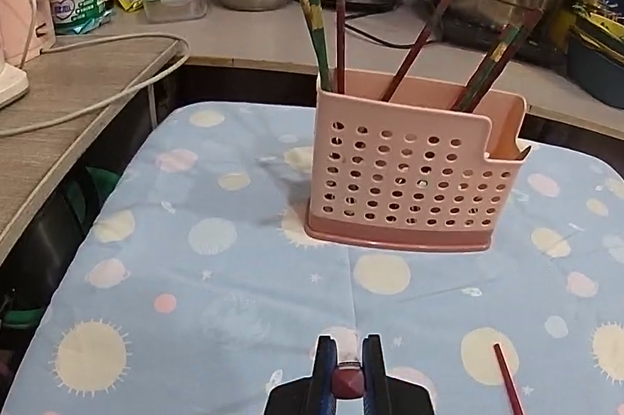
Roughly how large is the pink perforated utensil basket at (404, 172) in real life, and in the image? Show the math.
Real size ≈ 15.9 cm
Opposite edges: (408, 249), (424, 78)
Size in pixels = √((424 - 408)² + (249 - 78)²) = 172 px
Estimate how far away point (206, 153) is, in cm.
48.3
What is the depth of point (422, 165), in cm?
35.1
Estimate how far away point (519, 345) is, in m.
0.344
